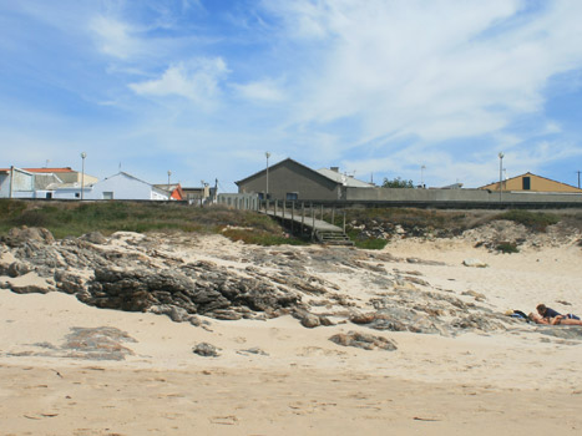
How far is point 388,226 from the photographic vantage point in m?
31.0

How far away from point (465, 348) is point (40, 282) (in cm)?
810

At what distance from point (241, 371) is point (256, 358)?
1143 mm

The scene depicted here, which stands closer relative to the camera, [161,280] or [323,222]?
[161,280]

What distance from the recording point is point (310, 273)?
1627 centimetres

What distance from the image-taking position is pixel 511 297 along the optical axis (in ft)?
54.1

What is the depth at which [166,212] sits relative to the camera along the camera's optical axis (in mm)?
31447

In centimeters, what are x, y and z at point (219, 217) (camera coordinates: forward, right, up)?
(2942, -345, 3)

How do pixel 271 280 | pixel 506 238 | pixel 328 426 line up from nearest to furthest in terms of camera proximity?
pixel 328 426, pixel 271 280, pixel 506 238

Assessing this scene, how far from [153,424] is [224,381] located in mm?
1987

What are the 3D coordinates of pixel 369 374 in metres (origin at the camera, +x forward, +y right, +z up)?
(7.75, 1.01, -2.00)

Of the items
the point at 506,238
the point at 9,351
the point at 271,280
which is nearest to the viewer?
the point at 9,351

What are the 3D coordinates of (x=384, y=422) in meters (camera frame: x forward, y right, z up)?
(5.27, 0.81, -1.78)

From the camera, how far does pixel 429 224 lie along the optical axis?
30303mm

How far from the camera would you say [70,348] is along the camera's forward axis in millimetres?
8552

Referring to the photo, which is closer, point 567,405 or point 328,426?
point 328,426

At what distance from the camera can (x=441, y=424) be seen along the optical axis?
527 centimetres

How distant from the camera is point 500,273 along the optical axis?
67.2ft

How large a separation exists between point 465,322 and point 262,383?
21.4 feet

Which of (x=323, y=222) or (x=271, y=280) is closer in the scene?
(x=271, y=280)

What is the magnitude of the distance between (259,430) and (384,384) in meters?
2.61

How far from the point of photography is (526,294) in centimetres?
1696

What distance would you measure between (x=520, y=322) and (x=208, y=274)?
6.72 m
